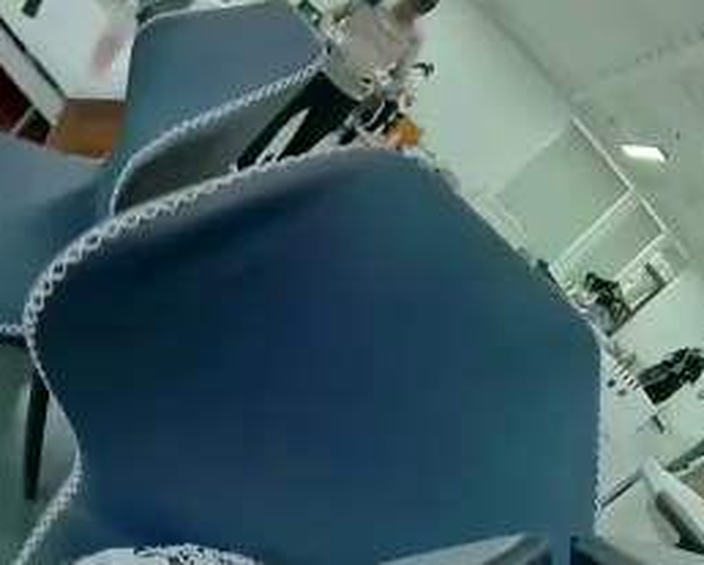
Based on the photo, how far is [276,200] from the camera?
268mm

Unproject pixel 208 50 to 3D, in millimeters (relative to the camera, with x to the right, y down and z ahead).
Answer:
(-198, -288, 540)

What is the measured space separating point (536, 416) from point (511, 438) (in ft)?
0.088

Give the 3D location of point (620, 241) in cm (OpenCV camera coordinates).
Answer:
(330.0, -62.7, 448.3)

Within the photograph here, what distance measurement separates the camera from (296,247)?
0.274m

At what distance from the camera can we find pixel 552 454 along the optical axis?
288 mm

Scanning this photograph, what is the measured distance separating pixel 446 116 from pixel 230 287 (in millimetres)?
5566

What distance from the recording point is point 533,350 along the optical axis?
29.2 cm

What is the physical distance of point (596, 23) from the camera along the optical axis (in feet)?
10.530

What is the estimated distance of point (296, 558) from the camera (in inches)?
12.14

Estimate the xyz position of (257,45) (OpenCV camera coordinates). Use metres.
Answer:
(-0.128, -0.277, 0.504)

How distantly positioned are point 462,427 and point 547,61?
573.5 centimetres

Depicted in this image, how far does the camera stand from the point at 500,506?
11.30 inches

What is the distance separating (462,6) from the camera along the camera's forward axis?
4.798 metres

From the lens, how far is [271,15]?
0.552 meters

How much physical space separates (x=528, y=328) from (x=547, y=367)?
1.42 inches

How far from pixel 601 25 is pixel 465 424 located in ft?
14.431

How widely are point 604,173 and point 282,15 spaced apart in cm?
527.5

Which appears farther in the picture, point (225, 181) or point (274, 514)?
point (274, 514)
